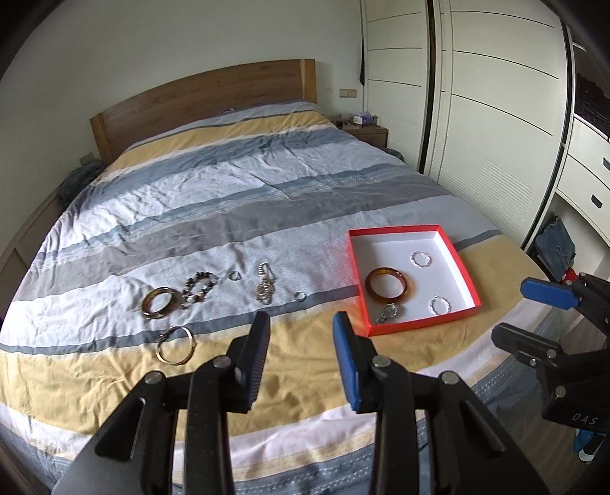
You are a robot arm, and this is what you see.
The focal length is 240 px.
The distance between the lens and the red box near column 467, row 283 is 34.0 centimeters.
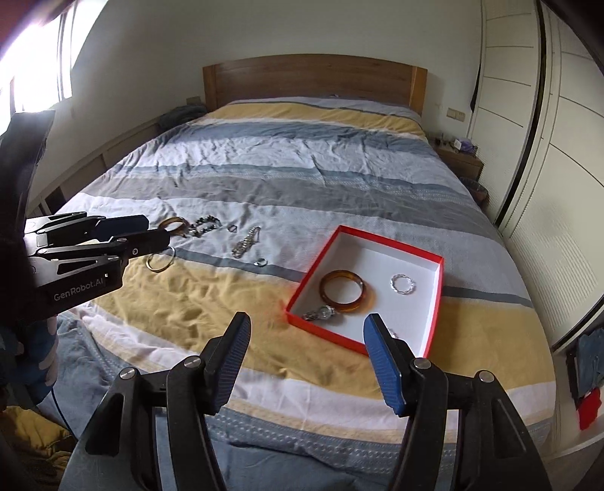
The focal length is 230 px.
The distance between the lens and the watch near column 321, row 314 is 34.1 centimeters.
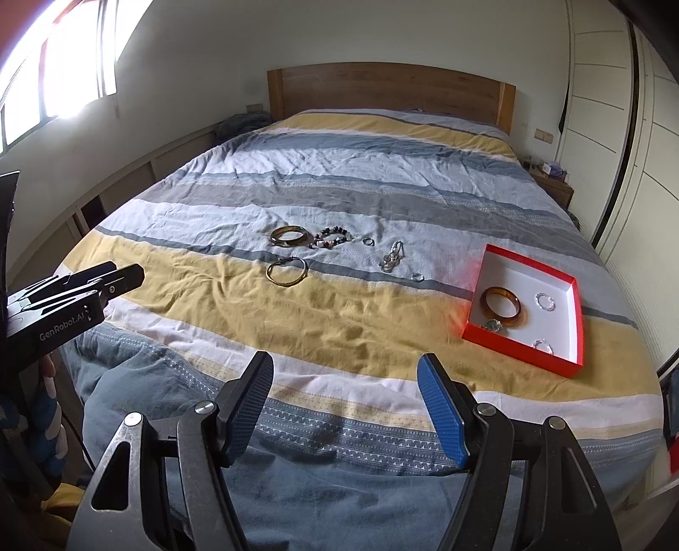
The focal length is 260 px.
The distance between the lens and the surface at column 246, row 308 is 38.2 centimeters.
